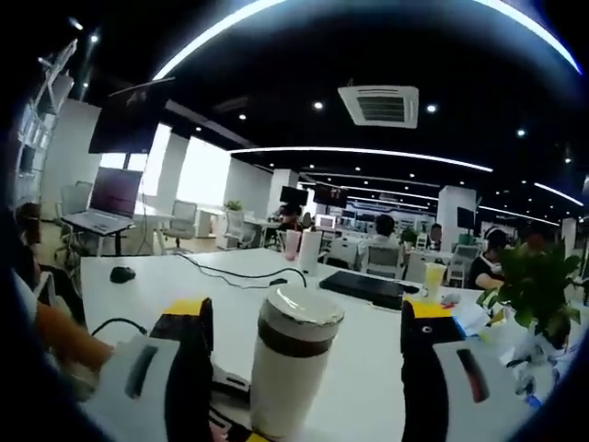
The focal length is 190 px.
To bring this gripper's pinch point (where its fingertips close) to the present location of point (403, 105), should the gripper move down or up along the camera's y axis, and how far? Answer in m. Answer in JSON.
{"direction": "up", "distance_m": 1.421}

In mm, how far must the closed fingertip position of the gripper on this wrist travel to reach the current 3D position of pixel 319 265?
1038

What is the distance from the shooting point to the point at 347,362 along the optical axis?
12.20 inches

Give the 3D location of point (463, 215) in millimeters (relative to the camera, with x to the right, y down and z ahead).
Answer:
(2748, 25, 2538)

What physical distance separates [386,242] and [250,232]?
2.487 meters

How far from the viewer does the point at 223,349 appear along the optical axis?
28.6cm

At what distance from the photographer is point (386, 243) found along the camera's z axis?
6.698ft

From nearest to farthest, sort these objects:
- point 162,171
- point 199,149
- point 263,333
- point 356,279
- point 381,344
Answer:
1. point 263,333
2. point 381,344
3. point 356,279
4. point 162,171
5. point 199,149

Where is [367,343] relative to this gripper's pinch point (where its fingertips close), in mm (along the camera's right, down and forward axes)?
(143, 261, 252)

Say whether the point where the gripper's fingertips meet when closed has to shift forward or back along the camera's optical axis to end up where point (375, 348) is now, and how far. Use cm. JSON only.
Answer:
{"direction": "forward", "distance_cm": 23.2}

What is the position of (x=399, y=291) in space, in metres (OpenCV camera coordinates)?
(0.396, 0.320, 0.695)

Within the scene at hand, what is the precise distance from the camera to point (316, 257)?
95.1cm

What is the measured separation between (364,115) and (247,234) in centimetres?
284.8

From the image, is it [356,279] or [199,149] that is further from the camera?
[199,149]

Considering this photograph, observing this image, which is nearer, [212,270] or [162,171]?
[212,270]

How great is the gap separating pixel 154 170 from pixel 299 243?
13.858 ft

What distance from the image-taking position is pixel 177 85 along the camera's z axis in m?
2.326

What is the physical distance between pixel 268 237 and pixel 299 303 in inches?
154.31

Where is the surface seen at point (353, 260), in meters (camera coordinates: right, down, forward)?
(0.700, 0.649, 2.654)

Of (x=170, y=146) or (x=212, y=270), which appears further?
(x=170, y=146)

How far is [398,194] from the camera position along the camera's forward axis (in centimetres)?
512.1

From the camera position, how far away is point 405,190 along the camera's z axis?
5.040m

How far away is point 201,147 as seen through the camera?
4.559 m

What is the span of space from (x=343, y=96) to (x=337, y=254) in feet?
7.193

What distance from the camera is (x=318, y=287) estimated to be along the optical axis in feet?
2.443

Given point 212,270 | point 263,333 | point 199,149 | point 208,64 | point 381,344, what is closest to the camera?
point 263,333

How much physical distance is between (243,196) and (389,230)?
476.7cm
